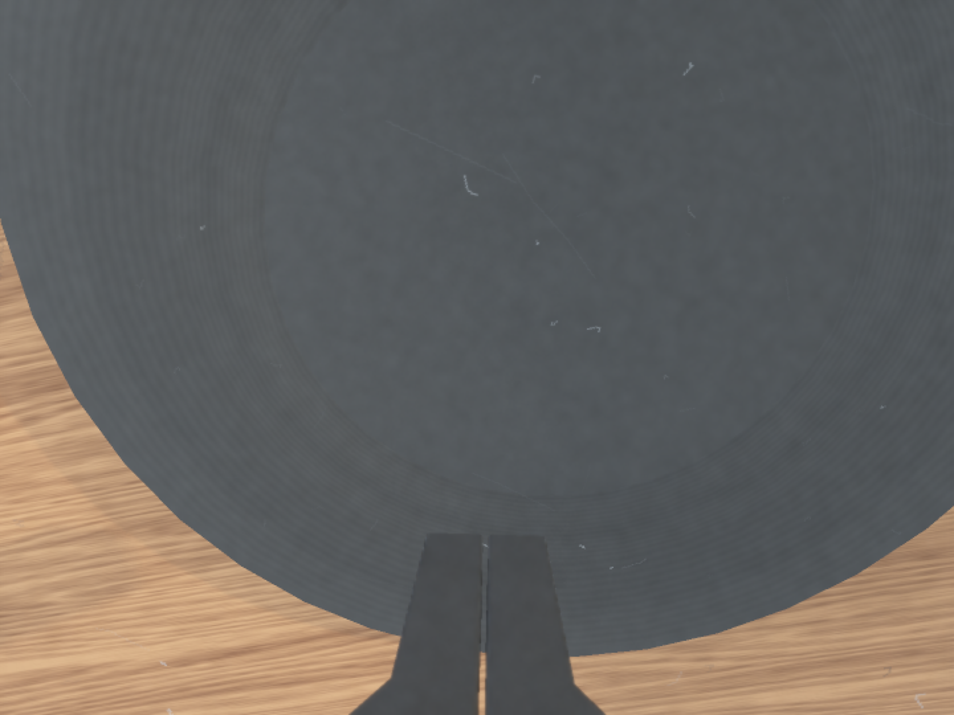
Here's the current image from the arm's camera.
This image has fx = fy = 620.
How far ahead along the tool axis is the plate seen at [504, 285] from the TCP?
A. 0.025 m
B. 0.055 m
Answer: B
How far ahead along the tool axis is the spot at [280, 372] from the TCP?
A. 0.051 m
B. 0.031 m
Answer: A
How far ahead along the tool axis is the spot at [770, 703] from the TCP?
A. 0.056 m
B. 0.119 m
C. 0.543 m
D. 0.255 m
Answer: A
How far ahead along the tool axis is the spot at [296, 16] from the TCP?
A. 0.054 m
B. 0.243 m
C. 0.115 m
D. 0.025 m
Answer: A
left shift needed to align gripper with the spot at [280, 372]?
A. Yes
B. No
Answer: A
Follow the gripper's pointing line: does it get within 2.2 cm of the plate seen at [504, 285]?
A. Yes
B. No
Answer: B
